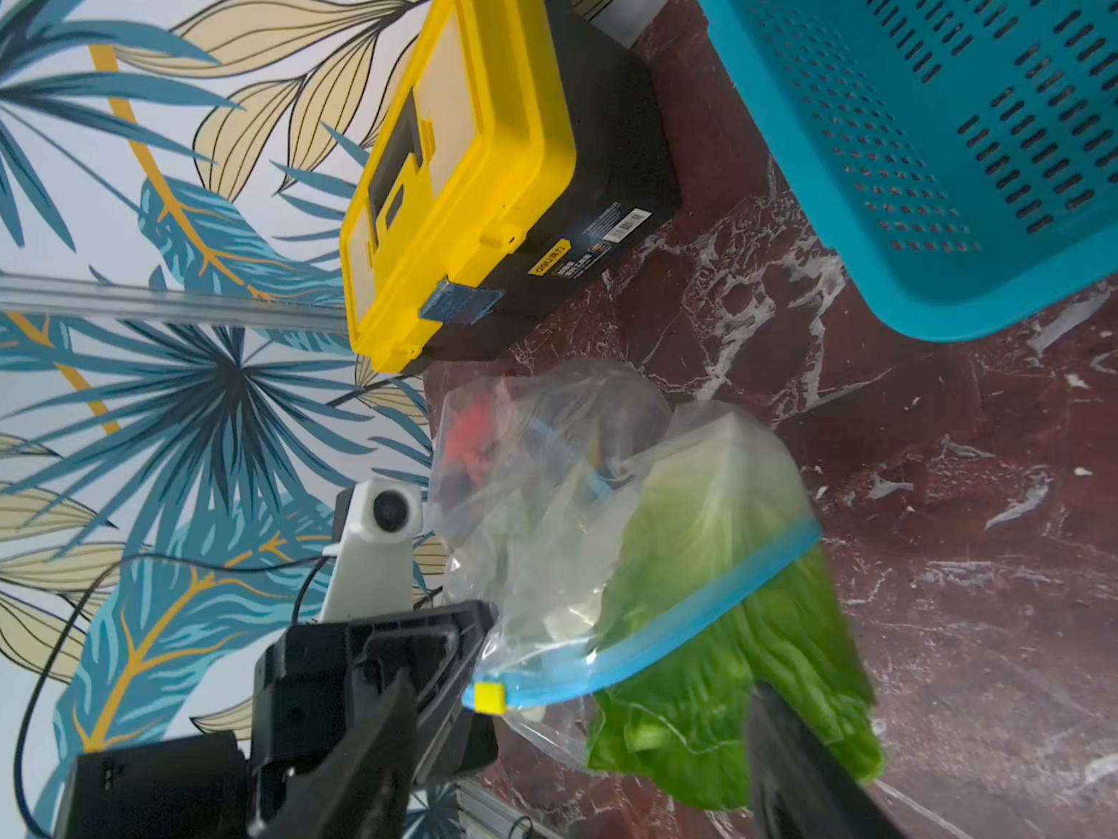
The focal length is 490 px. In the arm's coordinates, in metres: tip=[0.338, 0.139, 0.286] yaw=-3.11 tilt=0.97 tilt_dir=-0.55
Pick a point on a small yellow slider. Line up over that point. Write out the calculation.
Small yellow slider: at (490, 696)
Where the gripper would land: (963, 533)
Error right in the image ≈ -0.085 m
Error up in the image ≈ -0.040 m
Image right, in the arm's axes = (cos(yaw), sin(yaw)) = (cos(-3.11), sin(-3.11)) = (-1.000, -0.032)
Image up, in the arm's axes = (-sin(yaw), cos(yaw)) = (0.032, -1.000)
Move = error right * image right + error up * image up = -0.085 * (-1.000, -0.032) + (-0.040) * (0.032, -1.000) = (0.084, 0.043) m
Goal = tip + move = (0.338, 0.139) + (0.084, 0.043) = (0.422, 0.182) m
Length of the move = sqrt(0.084^2 + 0.043^2) = 0.094 m
Already lined up (within 0.02 m)? 0.094 >= 0.02, so no
